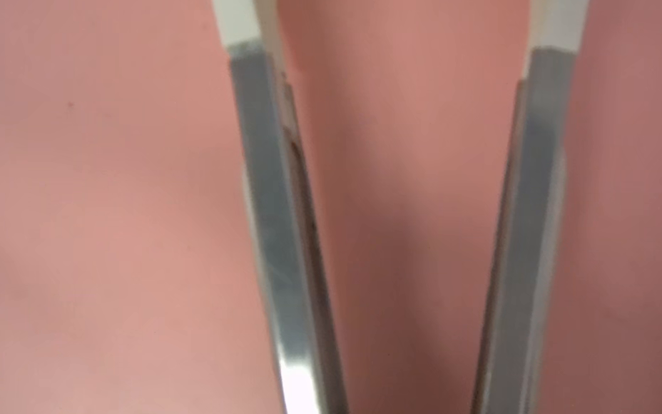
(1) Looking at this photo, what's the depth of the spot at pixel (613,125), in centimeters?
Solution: 9.5 cm
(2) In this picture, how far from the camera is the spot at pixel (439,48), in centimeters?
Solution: 10.3 cm
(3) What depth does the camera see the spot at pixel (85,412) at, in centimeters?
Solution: 11.1 cm
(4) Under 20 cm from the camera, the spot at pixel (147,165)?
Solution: Yes
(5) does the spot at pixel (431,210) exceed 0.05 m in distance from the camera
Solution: Yes
